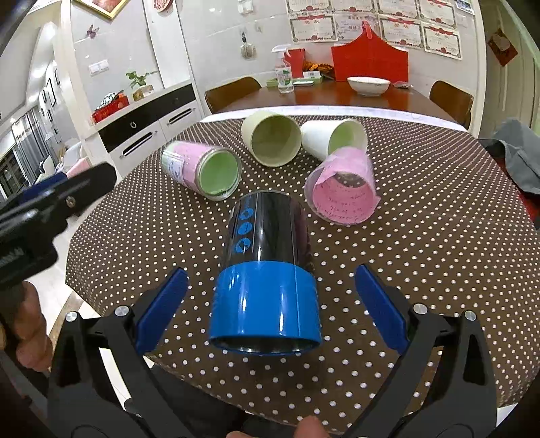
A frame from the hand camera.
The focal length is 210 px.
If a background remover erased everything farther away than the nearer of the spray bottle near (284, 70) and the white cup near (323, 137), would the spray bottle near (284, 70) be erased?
Yes.

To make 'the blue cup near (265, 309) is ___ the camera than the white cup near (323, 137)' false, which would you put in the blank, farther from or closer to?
Farther from.

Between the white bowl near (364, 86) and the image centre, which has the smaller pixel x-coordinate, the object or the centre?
The centre.

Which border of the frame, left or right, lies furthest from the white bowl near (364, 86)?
Left.

